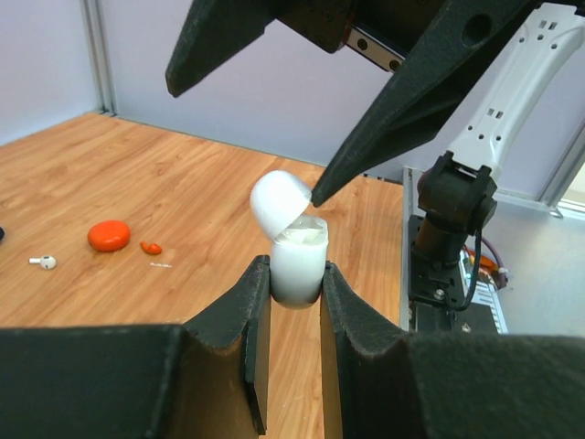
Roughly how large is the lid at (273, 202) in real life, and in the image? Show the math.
Physical span ~ 2.1 cm
Edges: (257, 220), (298, 178)
Span in pixels = sqrt((298 - 257)**2 + (220 - 178)**2) = 59 px
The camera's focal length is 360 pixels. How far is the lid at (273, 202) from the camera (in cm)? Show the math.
Distance = focal length * physical span / span in pixels = 360 * 2.1 / 59 = 12.8 cm
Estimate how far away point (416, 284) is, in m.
0.460
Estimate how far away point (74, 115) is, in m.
0.802
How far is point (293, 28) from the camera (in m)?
0.190
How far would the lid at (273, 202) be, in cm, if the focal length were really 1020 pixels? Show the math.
Distance = focal length * physical span / span in pixels = 1020 * 2.1 / 59 = 36.3 cm
